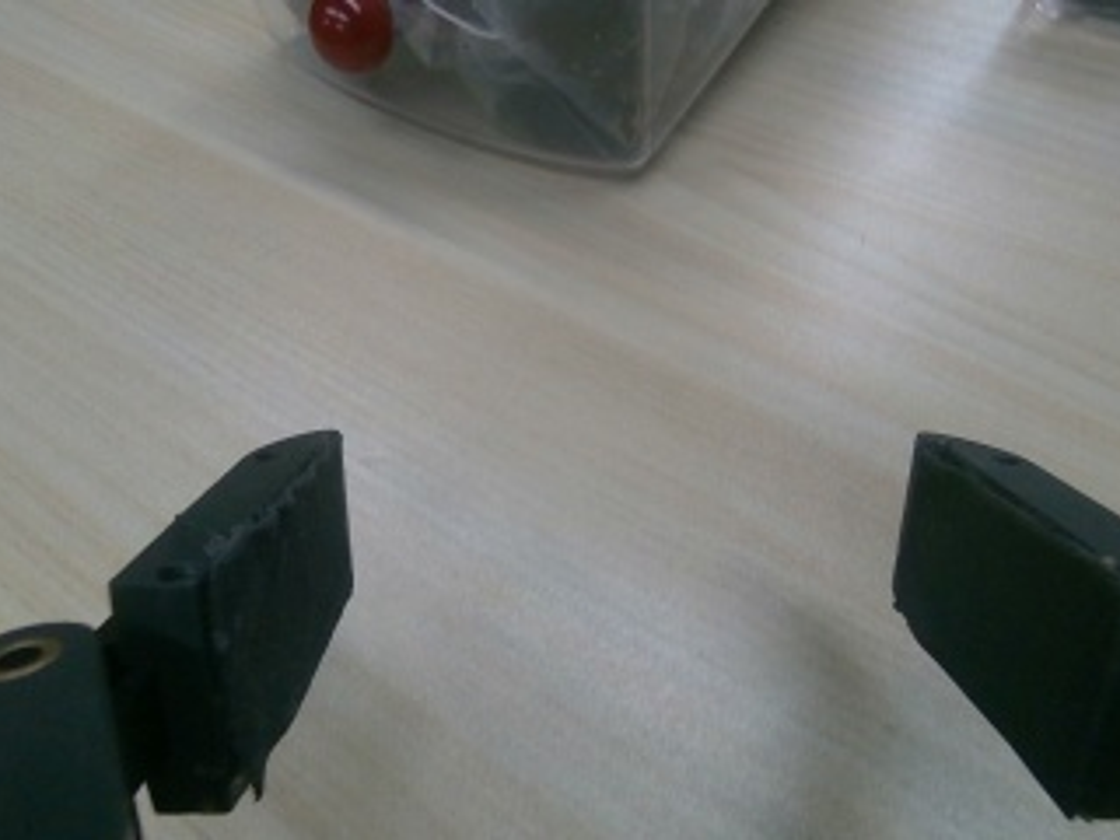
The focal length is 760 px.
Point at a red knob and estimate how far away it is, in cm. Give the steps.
Position in the image: (344, 43)
Edge pixels: (313, 36), (390, 36)
Size in pixels = 390 - 313 = 77 px
Real size: about 1.6 cm
Distance from the camera = focal length * real size / size in pixels = 760 * 1.6 / 77 = 15.8 cm
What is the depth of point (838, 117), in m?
0.192
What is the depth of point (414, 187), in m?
0.178
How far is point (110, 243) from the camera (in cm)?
16.9
